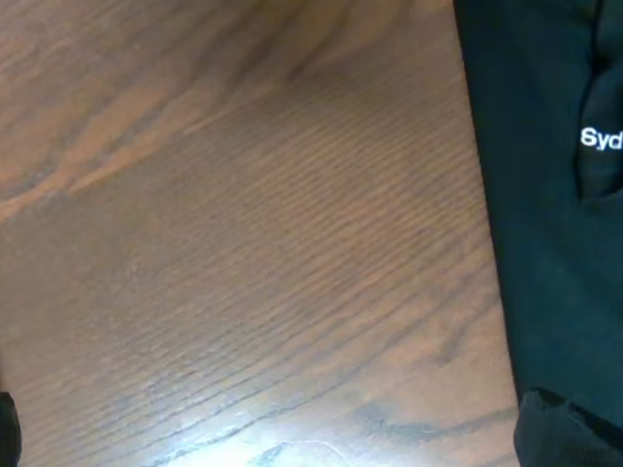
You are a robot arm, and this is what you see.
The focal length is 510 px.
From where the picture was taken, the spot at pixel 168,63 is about 28.8 cm away.
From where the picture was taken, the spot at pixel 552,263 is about 28.5 cm away.
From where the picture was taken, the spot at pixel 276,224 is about 28.6 cm away.
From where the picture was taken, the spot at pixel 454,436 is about 28.4 cm away.
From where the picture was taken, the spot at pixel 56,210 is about 28.1 cm away.
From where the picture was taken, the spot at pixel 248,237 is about 28.4 cm away.
